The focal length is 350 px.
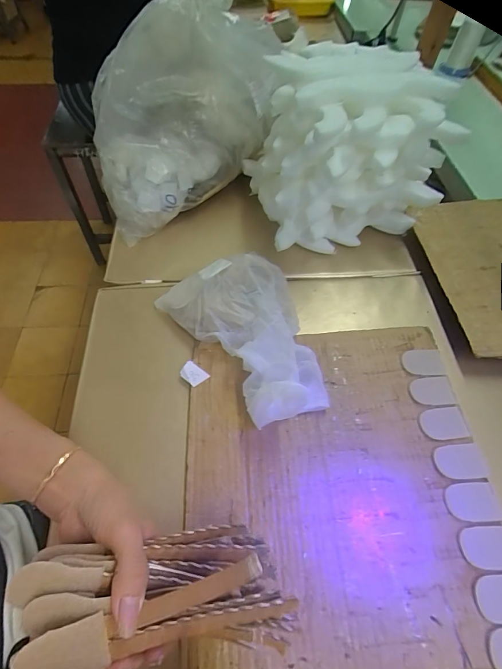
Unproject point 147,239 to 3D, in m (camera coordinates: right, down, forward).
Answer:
(-0.152, -0.139, 0.515)

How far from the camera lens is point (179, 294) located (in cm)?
43.1

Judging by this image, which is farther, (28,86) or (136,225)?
(28,86)

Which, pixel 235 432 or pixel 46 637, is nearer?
pixel 46 637

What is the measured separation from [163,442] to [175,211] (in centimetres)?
33.5

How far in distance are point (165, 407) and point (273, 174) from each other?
353 mm

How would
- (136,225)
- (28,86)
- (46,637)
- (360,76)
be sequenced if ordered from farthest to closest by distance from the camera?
(28,86) → (136,225) → (360,76) → (46,637)

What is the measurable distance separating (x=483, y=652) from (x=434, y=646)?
0.122 ft

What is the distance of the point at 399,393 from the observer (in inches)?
15.14

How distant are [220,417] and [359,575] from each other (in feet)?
0.593

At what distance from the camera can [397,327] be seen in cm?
43.2

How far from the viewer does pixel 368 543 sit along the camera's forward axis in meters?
0.306

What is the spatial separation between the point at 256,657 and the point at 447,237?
0.521 m

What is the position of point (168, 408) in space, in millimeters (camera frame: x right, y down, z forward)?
(-88, 78, 373)

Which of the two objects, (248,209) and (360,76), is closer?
(360,76)

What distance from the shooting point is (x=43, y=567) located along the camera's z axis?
203 mm

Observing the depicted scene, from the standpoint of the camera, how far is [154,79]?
435mm

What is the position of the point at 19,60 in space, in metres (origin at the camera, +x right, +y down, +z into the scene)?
(-1.310, -1.553, 1.992)

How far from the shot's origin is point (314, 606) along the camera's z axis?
28.2 cm

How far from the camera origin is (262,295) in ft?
1.306

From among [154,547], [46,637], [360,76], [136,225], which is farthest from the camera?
[136,225]

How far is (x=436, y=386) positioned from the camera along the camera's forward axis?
0.387 m

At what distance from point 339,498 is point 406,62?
0.538 metres
